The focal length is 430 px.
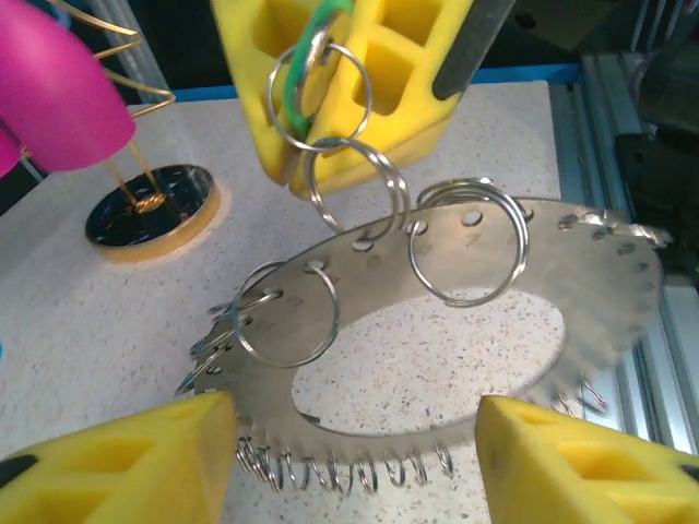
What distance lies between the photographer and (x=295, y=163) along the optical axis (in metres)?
0.088

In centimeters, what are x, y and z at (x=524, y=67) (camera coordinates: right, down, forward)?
(25.3, -28.1, 60.9)

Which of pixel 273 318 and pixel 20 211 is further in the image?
pixel 20 211

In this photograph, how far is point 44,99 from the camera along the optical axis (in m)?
0.287

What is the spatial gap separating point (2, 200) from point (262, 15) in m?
0.683

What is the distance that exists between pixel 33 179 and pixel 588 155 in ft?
2.425

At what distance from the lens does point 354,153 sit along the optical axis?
0.276ft

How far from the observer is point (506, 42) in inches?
23.45

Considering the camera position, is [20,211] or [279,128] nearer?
[279,128]

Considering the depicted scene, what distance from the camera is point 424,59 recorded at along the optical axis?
0.076m

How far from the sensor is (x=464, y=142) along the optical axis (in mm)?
497

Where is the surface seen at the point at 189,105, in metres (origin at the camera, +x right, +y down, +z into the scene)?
(-0.272, -0.266, 0.719)

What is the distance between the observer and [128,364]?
14.25 inches

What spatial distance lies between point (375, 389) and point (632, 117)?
425 mm

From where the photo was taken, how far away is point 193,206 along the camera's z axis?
0.472m

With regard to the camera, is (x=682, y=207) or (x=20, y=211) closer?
(x=682, y=207)

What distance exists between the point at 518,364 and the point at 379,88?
0.264 meters

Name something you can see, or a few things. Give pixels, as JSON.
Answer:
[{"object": "keyring", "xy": [522, 247]}]
